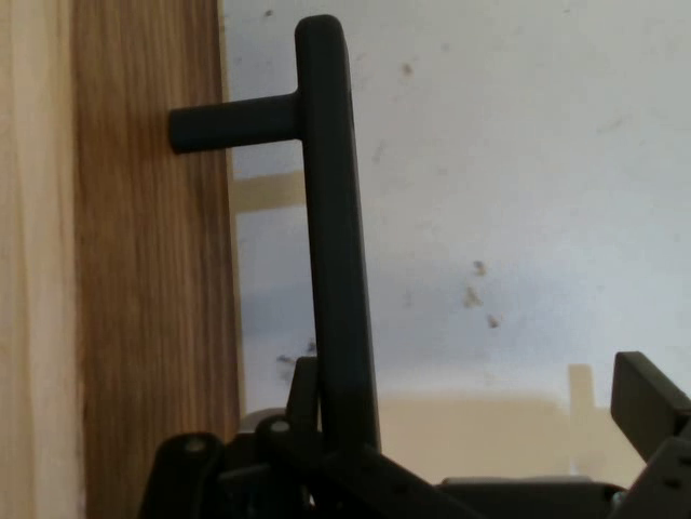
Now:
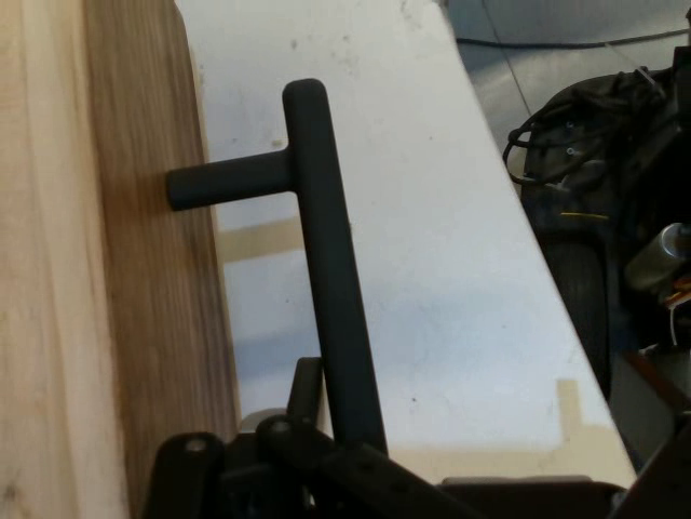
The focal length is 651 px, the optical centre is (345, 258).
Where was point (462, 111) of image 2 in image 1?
out of view
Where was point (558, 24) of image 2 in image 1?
out of view
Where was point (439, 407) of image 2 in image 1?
out of view
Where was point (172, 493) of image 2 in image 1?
on the gripper
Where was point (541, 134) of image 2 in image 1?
out of view
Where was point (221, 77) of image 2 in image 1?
out of view
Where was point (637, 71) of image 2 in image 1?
out of view
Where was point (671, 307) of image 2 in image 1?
out of view
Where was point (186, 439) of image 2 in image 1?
on the gripper
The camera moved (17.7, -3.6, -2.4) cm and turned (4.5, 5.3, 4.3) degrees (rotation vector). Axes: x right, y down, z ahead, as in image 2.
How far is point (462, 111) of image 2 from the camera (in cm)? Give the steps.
Same point in image 1: out of view, so can't triangulate
Depth ≈ 27.6 cm
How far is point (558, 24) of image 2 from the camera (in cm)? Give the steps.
Same point in image 1: out of view, so can't triangulate
Depth ≈ 89.4 cm
